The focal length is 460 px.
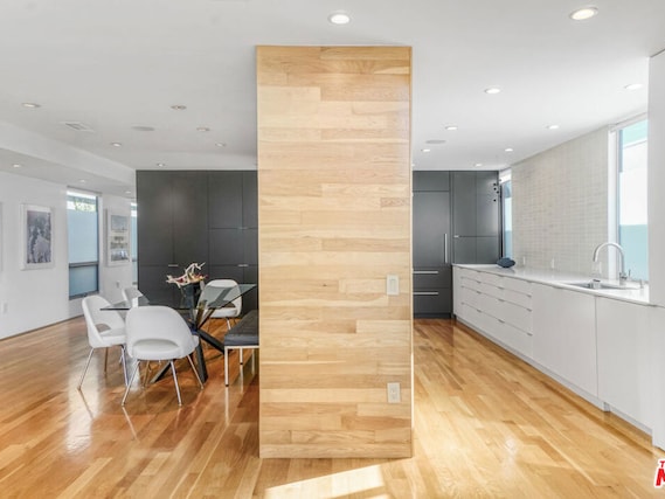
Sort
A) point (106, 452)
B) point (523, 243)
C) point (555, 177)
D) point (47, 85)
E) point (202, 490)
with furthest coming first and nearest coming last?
point (523, 243) → point (555, 177) → point (47, 85) → point (106, 452) → point (202, 490)

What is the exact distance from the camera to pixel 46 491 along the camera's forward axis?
2.46 meters

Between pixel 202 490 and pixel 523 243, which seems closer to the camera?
pixel 202 490

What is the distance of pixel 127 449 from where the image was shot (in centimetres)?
295

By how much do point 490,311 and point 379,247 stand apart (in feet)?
11.7

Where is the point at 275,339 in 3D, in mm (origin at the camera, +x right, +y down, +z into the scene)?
(-351, 552, 2839)

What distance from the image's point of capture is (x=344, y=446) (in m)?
2.83

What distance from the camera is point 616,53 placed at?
9.55 feet

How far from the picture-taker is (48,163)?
18.2ft

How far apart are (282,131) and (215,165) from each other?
16.2 feet

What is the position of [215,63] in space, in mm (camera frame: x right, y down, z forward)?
(-790, -1258, 3132)

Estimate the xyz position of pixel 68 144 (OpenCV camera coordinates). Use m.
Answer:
(-3.25, -1.30, 5.71)

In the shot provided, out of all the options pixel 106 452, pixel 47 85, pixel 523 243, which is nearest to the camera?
pixel 106 452

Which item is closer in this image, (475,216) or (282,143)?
(282,143)

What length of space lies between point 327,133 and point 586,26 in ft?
5.13

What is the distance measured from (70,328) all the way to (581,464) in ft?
22.6

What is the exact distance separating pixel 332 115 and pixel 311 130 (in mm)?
159

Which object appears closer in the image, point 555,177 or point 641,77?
point 641,77

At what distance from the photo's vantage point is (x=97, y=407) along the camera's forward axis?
370 cm

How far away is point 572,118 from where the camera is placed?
14.6 feet

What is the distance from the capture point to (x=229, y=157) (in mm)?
6744

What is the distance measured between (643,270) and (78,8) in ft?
16.0

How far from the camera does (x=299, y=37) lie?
8.88ft
